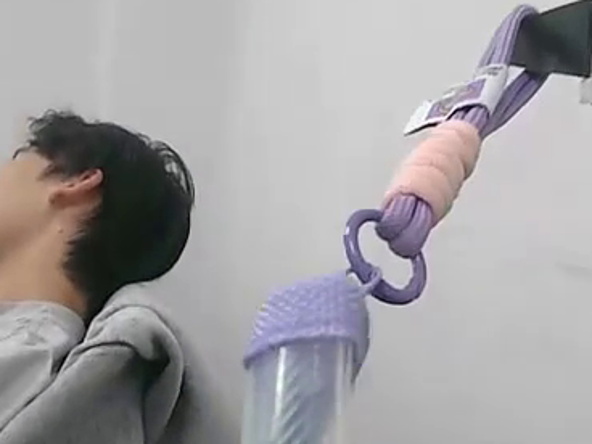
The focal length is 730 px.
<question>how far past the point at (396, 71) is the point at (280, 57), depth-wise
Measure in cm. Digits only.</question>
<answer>22.9</answer>
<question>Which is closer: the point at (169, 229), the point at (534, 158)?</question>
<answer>point at (169, 229)</answer>
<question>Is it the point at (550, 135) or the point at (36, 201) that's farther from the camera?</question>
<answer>point at (550, 135)</answer>
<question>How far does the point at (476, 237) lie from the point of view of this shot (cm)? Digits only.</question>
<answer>94.6</answer>
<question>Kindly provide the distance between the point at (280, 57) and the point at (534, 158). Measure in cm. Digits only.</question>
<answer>59.1</answer>
